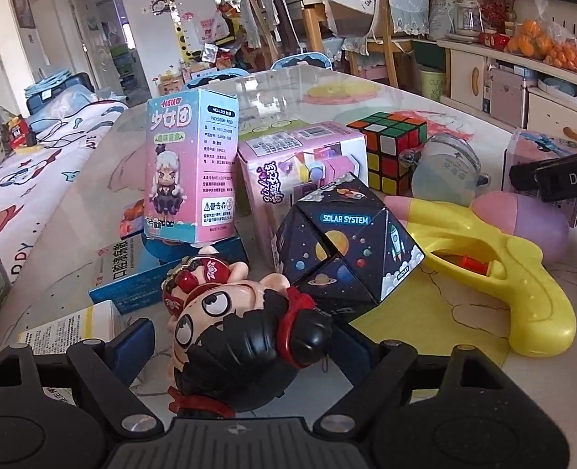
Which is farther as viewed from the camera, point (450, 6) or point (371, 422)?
point (450, 6)

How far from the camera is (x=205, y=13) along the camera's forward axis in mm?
3175

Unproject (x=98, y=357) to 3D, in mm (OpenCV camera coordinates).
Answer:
(-51, 34, 78)

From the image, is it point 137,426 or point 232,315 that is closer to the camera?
point 137,426

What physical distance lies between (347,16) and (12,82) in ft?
8.17

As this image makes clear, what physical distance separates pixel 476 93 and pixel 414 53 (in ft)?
1.86

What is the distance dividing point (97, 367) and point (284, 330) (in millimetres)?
61

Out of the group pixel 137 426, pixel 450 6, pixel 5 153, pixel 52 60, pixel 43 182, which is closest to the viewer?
pixel 137 426

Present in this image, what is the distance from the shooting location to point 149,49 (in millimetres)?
3228

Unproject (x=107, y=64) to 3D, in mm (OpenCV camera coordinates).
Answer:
(-2099, -2091, 3300)

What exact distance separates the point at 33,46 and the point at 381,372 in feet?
10.23

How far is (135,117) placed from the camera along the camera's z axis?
65.4cm

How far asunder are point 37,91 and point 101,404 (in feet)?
6.68

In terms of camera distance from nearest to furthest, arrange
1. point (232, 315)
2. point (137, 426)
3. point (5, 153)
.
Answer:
point (137, 426)
point (232, 315)
point (5, 153)

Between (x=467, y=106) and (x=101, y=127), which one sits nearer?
(x=101, y=127)

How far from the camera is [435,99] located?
1582 mm

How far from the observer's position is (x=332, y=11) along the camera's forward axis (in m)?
1.58

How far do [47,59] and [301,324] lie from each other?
3.25 m

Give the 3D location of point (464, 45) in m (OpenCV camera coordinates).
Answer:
(0.788, -0.806, 1.164)

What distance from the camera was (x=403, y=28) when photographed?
1.46 m

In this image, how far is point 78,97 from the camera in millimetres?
1368

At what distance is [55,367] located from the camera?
0.07 metres

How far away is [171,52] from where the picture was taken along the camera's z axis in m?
3.31
